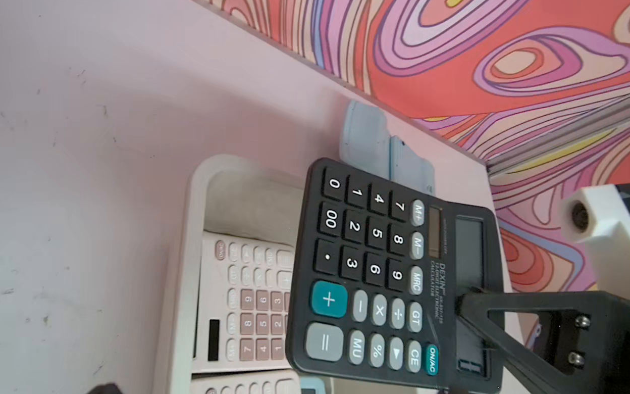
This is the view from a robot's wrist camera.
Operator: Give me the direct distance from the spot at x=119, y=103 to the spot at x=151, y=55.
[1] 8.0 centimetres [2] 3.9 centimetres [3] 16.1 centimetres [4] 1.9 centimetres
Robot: 1
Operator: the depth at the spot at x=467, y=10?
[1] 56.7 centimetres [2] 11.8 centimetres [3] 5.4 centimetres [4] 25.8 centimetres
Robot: 1
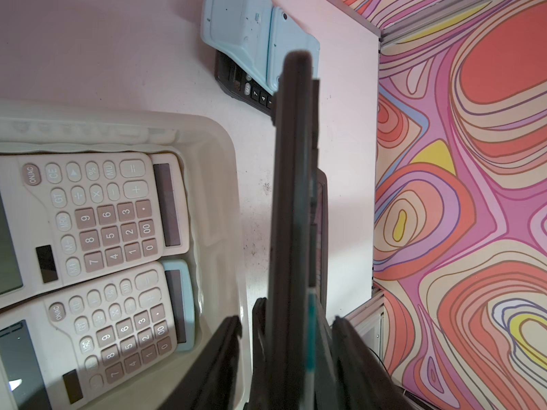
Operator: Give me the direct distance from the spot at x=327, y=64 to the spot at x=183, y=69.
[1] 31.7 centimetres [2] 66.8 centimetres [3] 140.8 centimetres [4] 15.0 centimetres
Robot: 1
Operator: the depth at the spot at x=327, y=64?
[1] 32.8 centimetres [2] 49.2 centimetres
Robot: 2
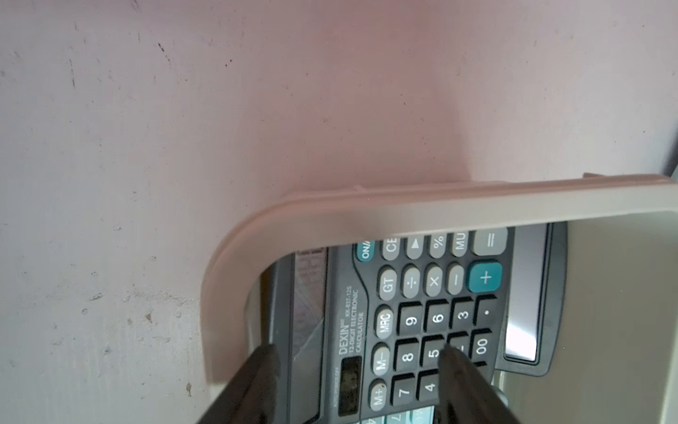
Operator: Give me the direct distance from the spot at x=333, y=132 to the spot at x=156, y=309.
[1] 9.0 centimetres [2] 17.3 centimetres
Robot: 2
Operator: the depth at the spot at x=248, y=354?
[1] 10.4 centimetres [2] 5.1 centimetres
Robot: 1
